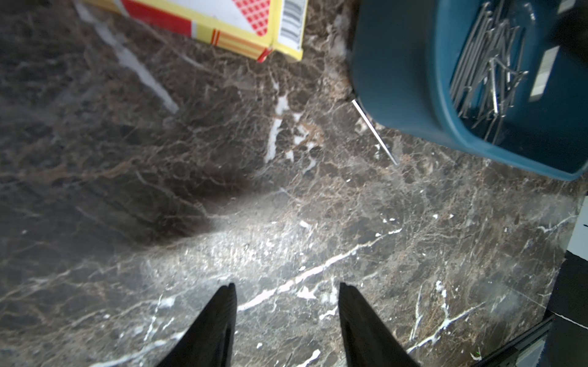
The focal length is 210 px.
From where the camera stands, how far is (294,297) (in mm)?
158

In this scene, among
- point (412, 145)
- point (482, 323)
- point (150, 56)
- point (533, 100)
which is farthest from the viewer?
point (482, 323)

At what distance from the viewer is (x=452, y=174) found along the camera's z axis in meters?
0.211

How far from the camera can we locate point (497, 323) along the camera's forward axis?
1.154 ft

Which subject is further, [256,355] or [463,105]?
[463,105]

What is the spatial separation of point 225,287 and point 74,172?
0.082m

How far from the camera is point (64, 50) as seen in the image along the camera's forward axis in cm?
8.3

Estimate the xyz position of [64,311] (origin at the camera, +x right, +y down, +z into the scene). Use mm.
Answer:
(-109, 61, 100)

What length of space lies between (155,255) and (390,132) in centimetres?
17.8

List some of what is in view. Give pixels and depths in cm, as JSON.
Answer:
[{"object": "stray nail", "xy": [375, 133], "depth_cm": 15.9}, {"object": "desktop", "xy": [160, 158], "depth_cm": 10.4}]

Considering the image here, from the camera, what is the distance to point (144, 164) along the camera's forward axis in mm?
102

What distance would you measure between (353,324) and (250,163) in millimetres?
89

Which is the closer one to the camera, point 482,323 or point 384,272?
point 384,272

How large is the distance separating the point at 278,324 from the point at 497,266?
0.353m

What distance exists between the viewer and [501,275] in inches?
12.53

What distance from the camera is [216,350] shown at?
76 mm

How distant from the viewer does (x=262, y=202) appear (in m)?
0.132

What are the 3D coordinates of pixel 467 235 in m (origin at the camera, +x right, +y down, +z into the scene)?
(0.216, 0.065, 0.249)
